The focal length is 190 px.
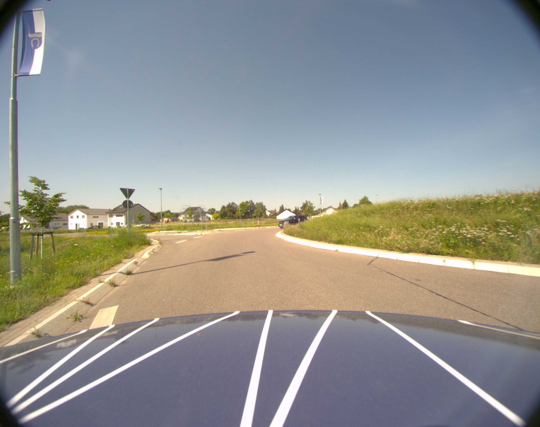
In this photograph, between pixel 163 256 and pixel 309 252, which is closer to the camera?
pixel 309 252

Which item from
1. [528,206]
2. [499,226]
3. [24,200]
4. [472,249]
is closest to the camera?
[472,249]

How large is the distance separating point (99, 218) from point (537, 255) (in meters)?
99.7

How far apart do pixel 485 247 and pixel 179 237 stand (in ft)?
59.7

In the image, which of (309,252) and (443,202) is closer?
(309,252)

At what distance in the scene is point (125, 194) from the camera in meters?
12.4

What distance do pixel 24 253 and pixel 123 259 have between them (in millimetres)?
15920

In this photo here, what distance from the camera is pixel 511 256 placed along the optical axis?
4663mm

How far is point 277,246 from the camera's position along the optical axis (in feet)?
32.5

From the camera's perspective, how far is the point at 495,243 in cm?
489

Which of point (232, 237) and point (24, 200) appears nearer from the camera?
point (24, 200)

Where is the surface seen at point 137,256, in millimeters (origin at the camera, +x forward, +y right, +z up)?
(7730, -5430, -1685)

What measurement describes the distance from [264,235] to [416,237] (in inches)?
430

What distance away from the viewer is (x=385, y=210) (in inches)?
495

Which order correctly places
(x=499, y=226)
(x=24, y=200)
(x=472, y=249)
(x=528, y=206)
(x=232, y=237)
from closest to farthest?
(x=472, y=249) → (x=499, y=226) → (x=528, y=206) → (x=24, y=200) → (x=232, y=237)

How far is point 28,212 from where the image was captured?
9084mm

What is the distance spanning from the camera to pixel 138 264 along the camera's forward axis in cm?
672

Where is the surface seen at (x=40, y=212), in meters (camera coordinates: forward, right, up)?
(9.19, -11.19, 0.17)

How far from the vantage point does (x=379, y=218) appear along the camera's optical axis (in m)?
10.8

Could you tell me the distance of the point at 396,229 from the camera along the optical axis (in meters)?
7.52

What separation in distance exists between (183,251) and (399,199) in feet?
42.3

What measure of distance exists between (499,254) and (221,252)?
891 cm

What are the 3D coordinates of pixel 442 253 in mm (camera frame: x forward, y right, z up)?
(5394, 4888, -1085)
